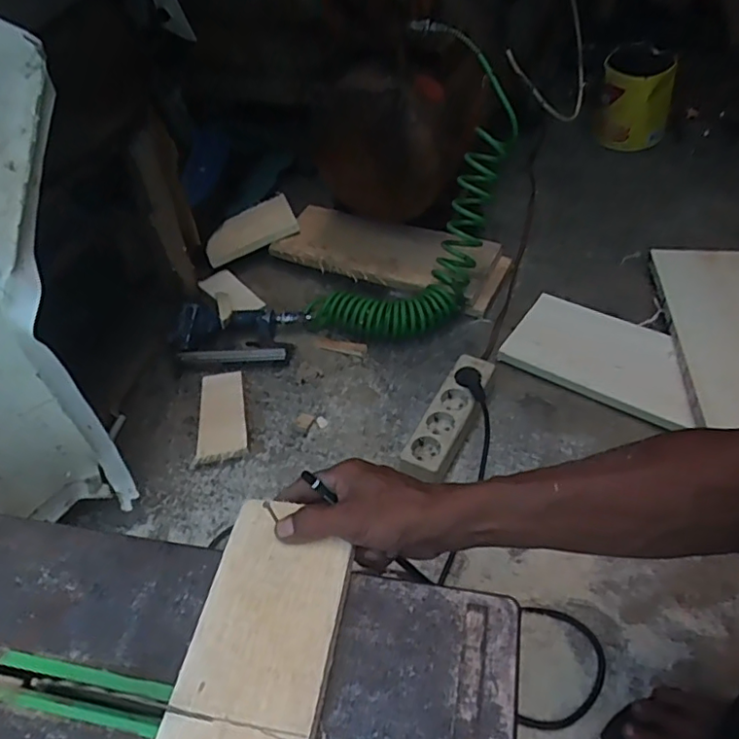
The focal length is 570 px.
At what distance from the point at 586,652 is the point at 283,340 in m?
0.61

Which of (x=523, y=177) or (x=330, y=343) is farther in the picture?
(x=523, y=177)

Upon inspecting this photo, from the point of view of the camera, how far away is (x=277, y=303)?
3.322 ft

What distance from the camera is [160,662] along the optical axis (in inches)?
16.02

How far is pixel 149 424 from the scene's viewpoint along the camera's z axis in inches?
33.72

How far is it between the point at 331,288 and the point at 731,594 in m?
0.71

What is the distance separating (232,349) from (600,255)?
62.9 centimetres

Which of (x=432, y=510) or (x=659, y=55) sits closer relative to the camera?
(x=432, y=510)

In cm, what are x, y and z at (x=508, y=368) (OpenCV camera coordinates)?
(20.1, -0.2, 83.2)

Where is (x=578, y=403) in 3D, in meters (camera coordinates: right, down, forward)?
(0.283, 0.045, 0.776)

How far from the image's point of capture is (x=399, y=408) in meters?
0.82

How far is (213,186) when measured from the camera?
1165 mm

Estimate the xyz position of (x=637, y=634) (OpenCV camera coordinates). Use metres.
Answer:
(0.276, 0.273, 0.592)

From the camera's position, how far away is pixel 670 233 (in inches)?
37.56

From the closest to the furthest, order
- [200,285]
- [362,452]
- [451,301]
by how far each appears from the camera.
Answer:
[362,452] < [451,301] < [200,285]

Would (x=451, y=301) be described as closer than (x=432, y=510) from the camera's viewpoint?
No

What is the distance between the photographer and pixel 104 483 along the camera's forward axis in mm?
722

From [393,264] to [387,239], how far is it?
69mm

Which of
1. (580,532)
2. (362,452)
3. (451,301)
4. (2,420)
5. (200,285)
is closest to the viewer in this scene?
(580,532)

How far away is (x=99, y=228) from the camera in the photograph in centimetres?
91.8

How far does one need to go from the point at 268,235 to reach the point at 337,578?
2.526ft

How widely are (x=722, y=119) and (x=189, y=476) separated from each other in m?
1.14

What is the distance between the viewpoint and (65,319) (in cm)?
95.4
